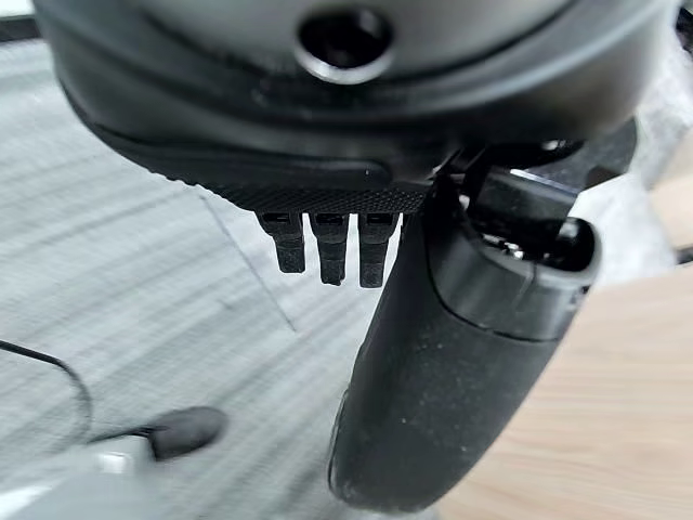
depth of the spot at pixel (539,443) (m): 0.424
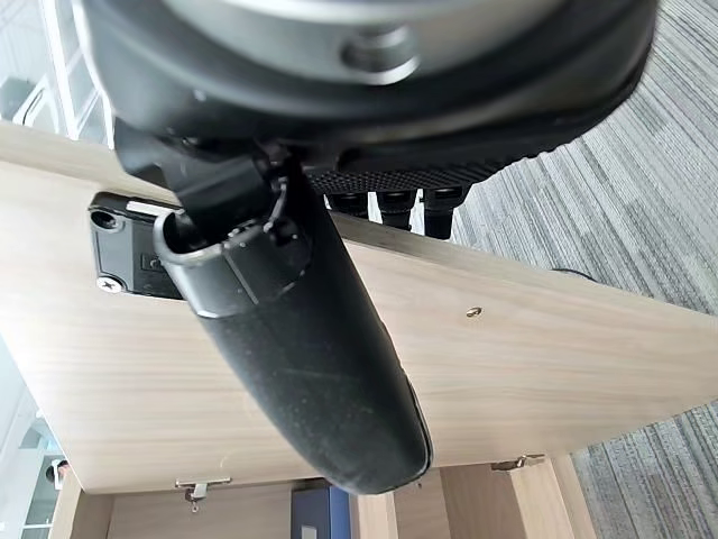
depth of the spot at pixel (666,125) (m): 0.666
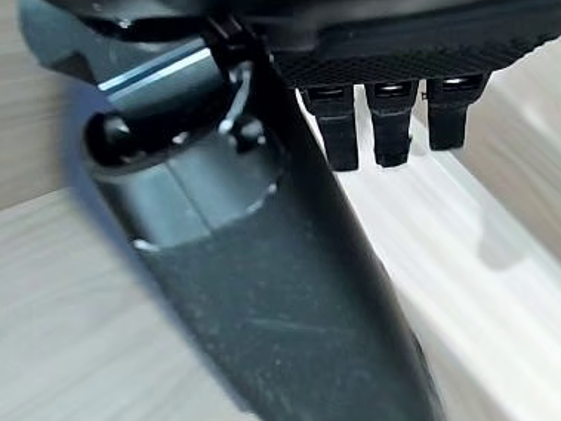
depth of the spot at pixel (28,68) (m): 0.349
